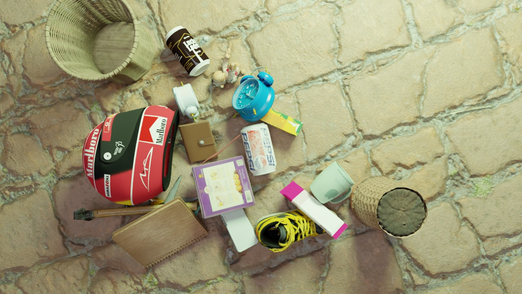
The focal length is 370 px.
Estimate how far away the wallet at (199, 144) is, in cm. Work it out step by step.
Edges: (192, 122), (204, 160)
Real size ≈ 11.1 cm
Apparent size = √((204 - 192)² + (160 - 122)²) = 40 px
Depth = focal length × real size / apparent size = 370 × 11.1 / 40 = 102.7 cm
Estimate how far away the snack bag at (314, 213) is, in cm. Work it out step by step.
Edges: (286, 186), (342, 233)
Real size ≈ 19.9 cm
Apparent size = √((342 - 286)² + (233 - 186)²) = 73 px
Depth = focal length × real size / apparent size = 370 × 19.9 / 73 = 100.9 cm
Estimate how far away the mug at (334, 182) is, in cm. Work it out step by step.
Edges: (317, 199), (347, 173)
Real size ≈ 11.1 cm
Apparent size = √((347 - 317)² + (199 - 173)²) = 40 px
Depth = focal length × real size / apparent size = 370 × 11.1 / 40 = 102.7 cm
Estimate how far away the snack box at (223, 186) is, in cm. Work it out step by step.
Edges: (197, 192), (249, 180)
Real size ≈ 14.8 cm
Apparent size = √((249 - 197)² + (192 - 180)²) = 53 px
Depth = focal length × real size / apparent size = 370 × 14.8 / 53 = 103.3 cm
